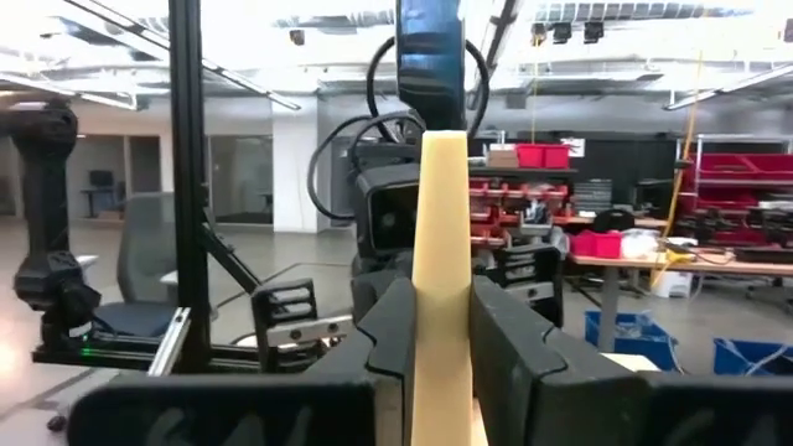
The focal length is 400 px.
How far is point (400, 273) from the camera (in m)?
0.243
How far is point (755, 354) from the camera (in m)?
2.240
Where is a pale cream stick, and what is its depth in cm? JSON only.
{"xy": [441, 260], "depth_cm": 10.1}
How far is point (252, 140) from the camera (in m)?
5.197
